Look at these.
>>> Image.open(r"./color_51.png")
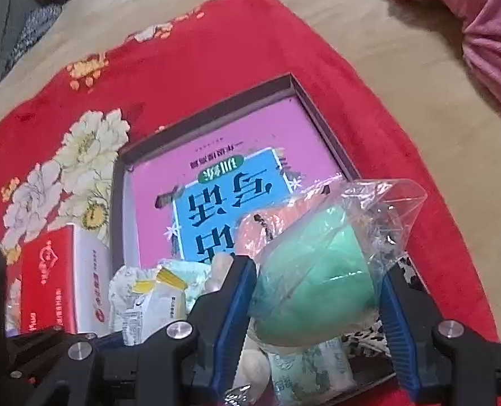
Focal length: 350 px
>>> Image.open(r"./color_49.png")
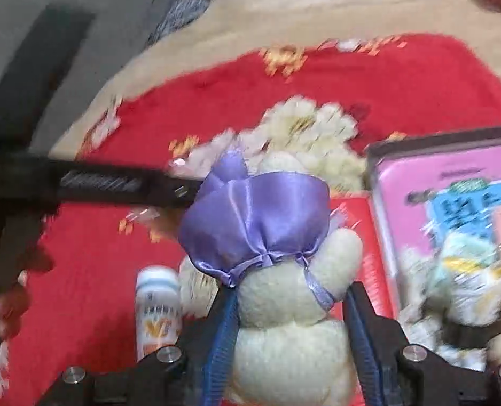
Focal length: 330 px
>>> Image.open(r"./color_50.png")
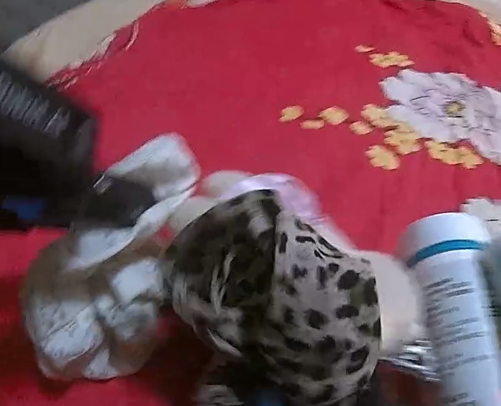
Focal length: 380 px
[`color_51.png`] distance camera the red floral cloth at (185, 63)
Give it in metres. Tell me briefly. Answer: I'd estimate 0.501 metres.
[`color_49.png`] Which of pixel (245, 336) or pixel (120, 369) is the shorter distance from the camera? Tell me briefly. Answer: Looks like pixel (245, 336).
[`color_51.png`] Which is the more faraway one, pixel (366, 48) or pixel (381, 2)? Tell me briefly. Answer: Farther: pixel (381, 2)
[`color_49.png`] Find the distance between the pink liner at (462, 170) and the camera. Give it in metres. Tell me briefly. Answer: 0.329 metres from the camera.
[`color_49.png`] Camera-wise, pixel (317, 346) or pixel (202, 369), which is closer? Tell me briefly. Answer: That's pixel (202, 369).
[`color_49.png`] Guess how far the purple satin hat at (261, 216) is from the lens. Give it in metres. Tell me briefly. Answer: Estimated at 0.114 metres.
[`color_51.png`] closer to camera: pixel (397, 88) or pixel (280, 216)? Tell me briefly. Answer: Should be pixel (280, 216).
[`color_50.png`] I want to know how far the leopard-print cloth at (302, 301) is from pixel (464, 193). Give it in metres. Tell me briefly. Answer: Roughly 0.190 metres in a straight line.
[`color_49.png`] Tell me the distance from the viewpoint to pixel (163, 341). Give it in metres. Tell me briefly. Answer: Approximately 0.281 metres.
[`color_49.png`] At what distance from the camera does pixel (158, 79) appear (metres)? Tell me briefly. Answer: I'd estimate 0.856 metres.
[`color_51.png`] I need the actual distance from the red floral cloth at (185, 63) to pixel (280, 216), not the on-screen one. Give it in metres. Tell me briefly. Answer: Around 0.422 metres.
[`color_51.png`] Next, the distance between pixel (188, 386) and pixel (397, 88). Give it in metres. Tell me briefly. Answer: approx 0.365 metres
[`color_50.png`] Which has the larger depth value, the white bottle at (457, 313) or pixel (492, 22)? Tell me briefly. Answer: Pixel (492, 22).
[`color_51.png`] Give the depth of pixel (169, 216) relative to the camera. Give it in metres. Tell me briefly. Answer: Somewhere near 0.341 metres.
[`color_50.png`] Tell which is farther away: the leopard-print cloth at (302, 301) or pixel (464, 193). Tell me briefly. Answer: It would be pixel (464, 193).
